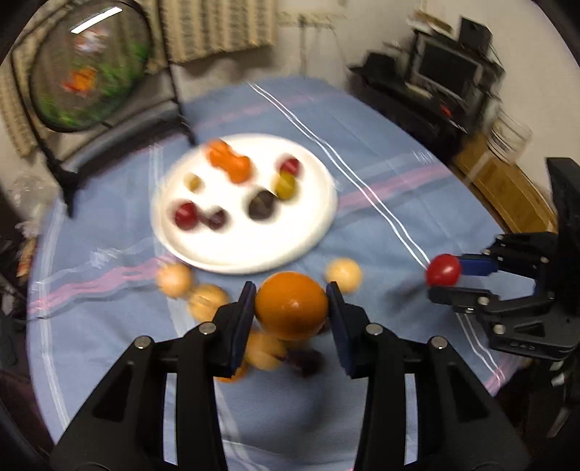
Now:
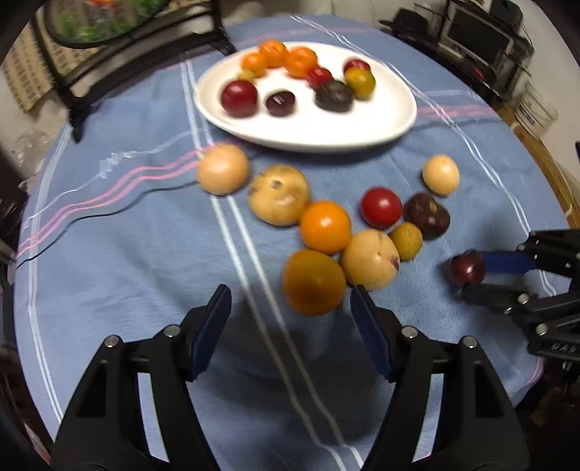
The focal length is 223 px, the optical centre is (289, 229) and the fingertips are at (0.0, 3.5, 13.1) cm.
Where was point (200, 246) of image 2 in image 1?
[163, 332]
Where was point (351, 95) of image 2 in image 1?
[272, 206]
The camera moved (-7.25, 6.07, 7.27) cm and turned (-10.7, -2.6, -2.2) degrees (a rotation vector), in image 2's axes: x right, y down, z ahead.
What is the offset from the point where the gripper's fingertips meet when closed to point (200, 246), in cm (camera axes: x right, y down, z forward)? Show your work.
Match in image 1: (163, 332)
Lens distortion: too large to triangulate
Depth by eye ≈ 15.9 cm
Right of the camera ≈ -6.8 cm
Down from the camera ≈ 1.3 cm
From the fingertips = (right, down, depth) - fingertips = (-6.8, 1.3, 15.9) - (0.0, 3.5, 13.1) = (-6.8, -2.2, 2.8) cm
Would the fingertips close on that exact spot? no
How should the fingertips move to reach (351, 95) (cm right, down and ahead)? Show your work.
Match in image 1: (272, 206)
Lens distortion: too large to triangulate
Depth by eye ≈ 20.0 cm
Right of the camera ≈ 6.5 cm
Down from the camera ≈ -14.4 cm
From the fingertips = (right, down, depth) - fingertips = (6.5, -14.4, 20.0) - (0.0, 3.5, 13.1) = (6.5, -17.9, 6.9) cm
Would the fingertips close on that exact spot? no
